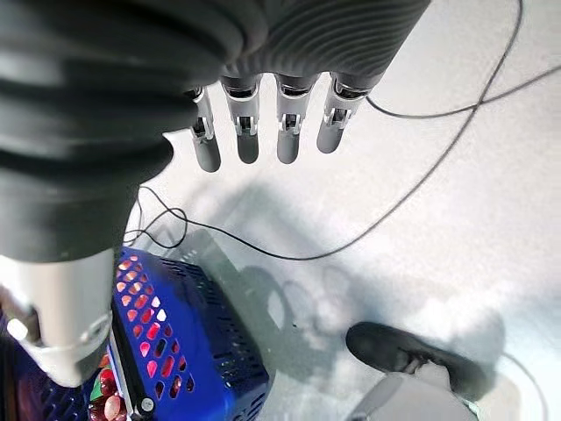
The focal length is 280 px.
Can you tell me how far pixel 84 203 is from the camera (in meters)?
0.054

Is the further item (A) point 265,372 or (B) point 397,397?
(A) point 265,372

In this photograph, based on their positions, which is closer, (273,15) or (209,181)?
(273,15)

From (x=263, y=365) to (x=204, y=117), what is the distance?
52.5cm

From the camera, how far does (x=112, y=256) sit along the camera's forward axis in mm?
68

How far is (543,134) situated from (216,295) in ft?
2.217

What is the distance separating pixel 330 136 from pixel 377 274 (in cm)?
41.7

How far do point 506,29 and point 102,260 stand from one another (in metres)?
0.778

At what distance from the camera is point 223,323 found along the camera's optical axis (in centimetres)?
55.0

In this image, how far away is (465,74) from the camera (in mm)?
544

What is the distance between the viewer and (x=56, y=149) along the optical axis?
1.83 inches

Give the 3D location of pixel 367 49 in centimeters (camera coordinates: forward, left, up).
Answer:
(8.6, -3.0, 5.4)

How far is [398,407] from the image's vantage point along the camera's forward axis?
8.18 inches

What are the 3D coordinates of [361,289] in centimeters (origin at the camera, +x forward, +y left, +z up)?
(54.2, -18.0, -12.4)

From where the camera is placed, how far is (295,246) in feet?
2.086

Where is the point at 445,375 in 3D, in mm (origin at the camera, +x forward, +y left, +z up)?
(360, -226, -191)

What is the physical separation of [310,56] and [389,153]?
0.559m

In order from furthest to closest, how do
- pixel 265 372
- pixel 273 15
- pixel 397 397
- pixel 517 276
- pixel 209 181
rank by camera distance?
pixel 209 181 > pixel 265 372 > pixel 517 276 > pixel 397 397 > pixel 273 15

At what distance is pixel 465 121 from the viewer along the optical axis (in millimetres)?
524

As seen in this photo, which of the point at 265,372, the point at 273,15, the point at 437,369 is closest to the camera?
the point at 273,15

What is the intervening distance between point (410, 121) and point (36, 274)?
659 millimetres

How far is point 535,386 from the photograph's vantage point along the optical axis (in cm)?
39.4

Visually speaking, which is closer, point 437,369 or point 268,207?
point 437,369
